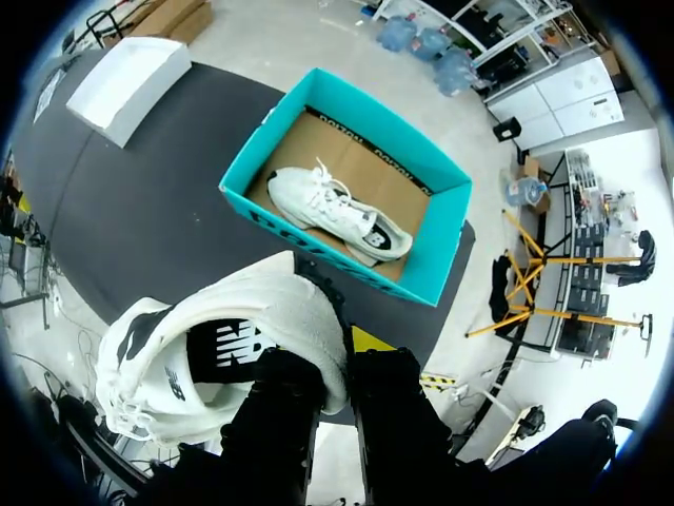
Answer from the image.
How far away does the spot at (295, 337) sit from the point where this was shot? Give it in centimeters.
around 7.8 cm
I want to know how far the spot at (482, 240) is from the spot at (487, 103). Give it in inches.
around 70.2 in
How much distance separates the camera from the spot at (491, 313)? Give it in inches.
around 69.6 in
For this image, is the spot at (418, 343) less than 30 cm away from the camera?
no
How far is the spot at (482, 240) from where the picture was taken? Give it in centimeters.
around 171.8 cm
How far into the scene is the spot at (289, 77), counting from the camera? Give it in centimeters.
around 121.0 cm
